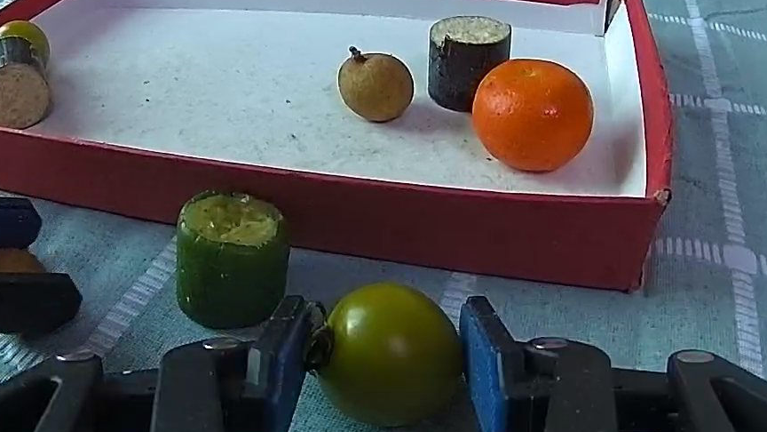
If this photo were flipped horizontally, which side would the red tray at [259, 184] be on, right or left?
Right
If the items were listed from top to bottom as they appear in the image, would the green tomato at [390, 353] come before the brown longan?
No
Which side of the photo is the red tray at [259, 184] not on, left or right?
Right
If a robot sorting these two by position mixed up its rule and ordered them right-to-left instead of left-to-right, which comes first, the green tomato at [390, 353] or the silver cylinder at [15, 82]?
The green tomato
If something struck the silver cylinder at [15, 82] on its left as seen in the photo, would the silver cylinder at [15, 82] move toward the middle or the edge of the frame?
The middle
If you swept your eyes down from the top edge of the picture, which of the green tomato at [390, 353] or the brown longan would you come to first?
The brown longan
